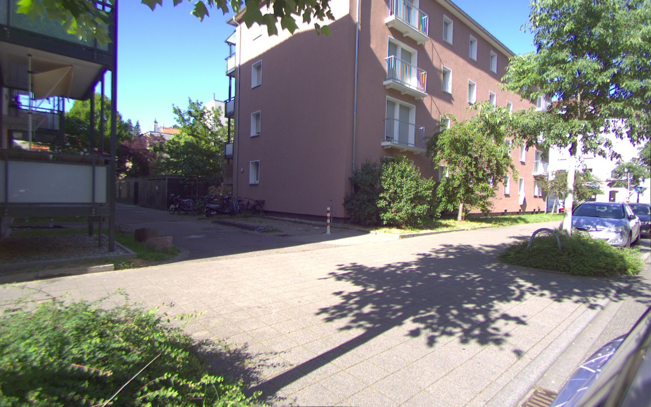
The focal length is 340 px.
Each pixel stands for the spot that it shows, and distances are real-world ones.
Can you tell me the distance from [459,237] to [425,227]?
6.14 feet

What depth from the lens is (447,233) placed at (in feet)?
41.8

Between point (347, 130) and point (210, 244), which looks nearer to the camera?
point (210, 244)

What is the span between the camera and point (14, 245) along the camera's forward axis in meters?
7.19

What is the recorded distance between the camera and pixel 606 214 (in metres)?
12.6

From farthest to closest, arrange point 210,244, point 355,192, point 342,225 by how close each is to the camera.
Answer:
1. point 355,192
2. point 342,225
3. point 210,244

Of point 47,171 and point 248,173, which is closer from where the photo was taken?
point 47,171

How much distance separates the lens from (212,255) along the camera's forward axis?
7.42 metres

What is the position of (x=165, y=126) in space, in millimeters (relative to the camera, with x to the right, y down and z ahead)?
(-33361, -15070, 72222)

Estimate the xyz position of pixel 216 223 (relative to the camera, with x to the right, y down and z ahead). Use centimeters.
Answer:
(-455, 99, 1457)

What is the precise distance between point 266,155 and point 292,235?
8754 mm

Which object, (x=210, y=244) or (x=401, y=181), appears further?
(x=401, y=181)

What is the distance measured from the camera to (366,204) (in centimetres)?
1274

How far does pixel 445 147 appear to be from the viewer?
15868 mm

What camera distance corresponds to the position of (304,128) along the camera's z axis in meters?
16.4

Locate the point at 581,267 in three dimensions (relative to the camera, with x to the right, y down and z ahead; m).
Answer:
(5.36, 1.35, 6.92)

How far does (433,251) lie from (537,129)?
3877 mm

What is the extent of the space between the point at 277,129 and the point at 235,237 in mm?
9014

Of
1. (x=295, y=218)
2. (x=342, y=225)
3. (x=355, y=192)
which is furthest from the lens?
(x=295, y=218)

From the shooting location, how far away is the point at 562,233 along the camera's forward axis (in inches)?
307

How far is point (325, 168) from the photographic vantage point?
49.9 feet

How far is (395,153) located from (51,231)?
13.4 metres

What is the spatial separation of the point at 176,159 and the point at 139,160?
16.1m
